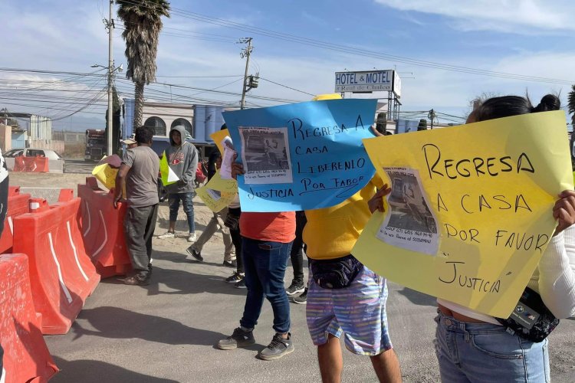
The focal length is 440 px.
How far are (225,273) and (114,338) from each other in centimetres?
232

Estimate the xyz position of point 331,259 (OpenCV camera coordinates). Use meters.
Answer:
(0.25, 0.39, 2.53)

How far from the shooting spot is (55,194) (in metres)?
12.3

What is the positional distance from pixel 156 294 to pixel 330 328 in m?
3.10

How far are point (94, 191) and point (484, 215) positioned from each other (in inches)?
216

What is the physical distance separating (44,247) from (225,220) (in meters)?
2.08

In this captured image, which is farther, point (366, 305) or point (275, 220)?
point (275, 220)

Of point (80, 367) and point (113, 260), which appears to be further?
point (113, 260)

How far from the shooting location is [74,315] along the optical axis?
3.97 m

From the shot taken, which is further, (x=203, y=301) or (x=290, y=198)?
(x=203, y=301)

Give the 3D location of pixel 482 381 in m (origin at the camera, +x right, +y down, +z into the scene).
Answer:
(0.74, 0.72, 1.69)

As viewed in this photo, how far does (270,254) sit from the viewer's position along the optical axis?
11.5 ft

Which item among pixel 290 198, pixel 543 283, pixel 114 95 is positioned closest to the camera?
pixel 543 283

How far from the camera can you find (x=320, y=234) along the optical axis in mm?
2594

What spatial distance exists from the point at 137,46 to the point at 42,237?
900 inches

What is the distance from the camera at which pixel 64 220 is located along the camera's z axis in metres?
4.67

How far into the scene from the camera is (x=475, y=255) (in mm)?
1625

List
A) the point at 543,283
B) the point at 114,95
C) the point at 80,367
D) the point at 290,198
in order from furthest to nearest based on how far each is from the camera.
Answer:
1. the point at 114,95
2. the point at 80,367
3. the point at 290,198
4. the point at 543,283

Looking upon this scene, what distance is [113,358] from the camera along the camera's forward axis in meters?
3.54

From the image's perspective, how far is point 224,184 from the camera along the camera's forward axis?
4.58 m

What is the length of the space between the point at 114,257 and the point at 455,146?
4.77 meters

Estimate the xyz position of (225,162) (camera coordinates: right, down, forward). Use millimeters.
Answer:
(-510, -238, 3676)

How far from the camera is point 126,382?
3.20 metres
